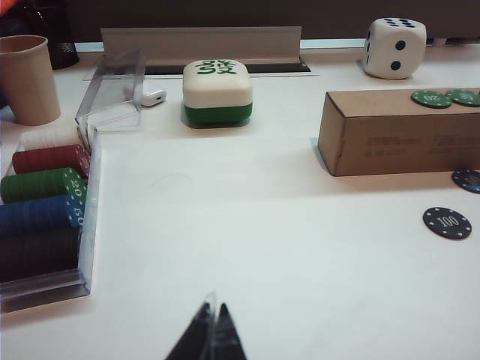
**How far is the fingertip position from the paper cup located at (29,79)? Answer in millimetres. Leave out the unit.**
426

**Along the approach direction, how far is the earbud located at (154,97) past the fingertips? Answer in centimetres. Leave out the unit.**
41.1

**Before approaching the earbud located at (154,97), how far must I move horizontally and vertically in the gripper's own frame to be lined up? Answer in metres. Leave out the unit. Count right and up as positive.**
(-0.125, -0.050)

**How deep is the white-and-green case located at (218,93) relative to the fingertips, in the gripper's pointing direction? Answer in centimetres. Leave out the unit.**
34.3

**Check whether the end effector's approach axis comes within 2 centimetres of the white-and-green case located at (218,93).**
No.

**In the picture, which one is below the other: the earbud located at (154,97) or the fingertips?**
The fingertips.

